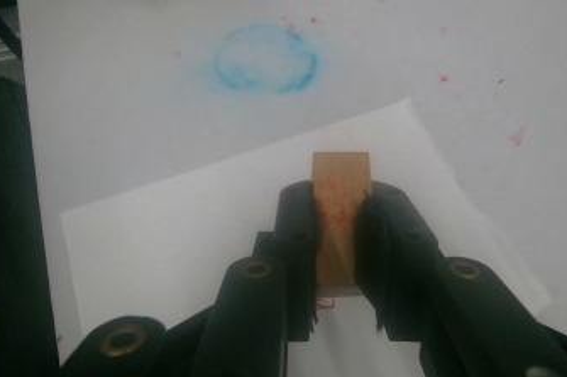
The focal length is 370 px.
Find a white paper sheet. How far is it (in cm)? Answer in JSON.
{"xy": [156, 240], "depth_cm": 13.4}
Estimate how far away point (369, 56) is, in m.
0.178
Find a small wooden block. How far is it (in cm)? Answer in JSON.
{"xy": [341, 168], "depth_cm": 9.8}
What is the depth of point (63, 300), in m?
0.123
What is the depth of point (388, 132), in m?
0.160
